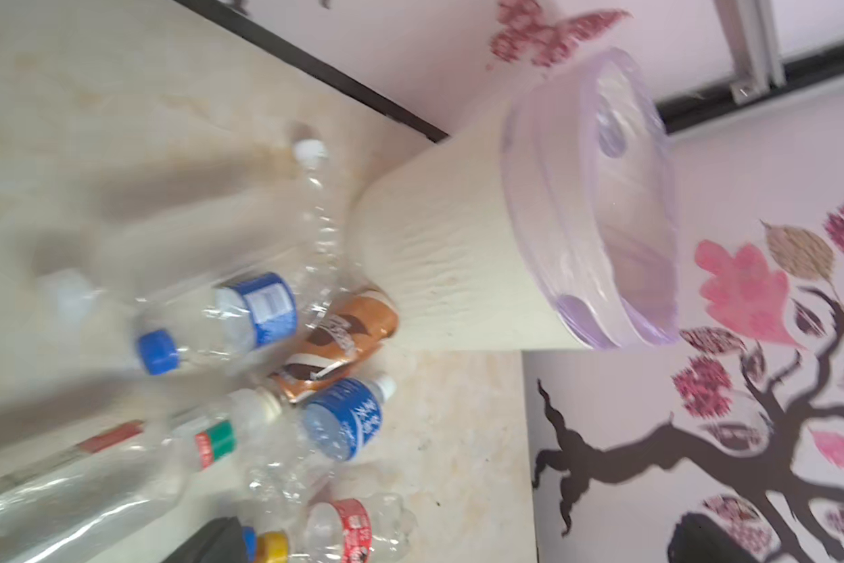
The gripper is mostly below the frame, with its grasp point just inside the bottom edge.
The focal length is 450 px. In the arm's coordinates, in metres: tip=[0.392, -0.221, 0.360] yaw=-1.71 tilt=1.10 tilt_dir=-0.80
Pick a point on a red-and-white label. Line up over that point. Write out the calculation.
Red-and-white label: at (355, 523)
Spot straight below the gripper: (51, 481)
Error right in the picture ≈ 0.217 m
Error up in the picture ≈ -0.044 m
Picture right, in the arm's axes = (cos(yaw), sin(yaw)) = (cos(-1.71), sin(-1.71)) = (-0.139, -0.990)
Picture up, in the arm's axes = (-sin(yaw), cos(yaw)) = (0.990, -0.139)
Move = error right × picture right + error up × picture up = 0.217 × (-0.139, -0.990) + (-0.044) × (0.990, -0.139) = (-0.074, -0.209) m
New position = tip + move = (0.392, -0.221) + (-0.074, -0.209) = (0.318, -0.430) m
Length of the move = √((-0.074)² + (-0.209)²) = 0.222 m
Already lined up (within 0.02 m)? 0.222 ≥ 0.02, so no
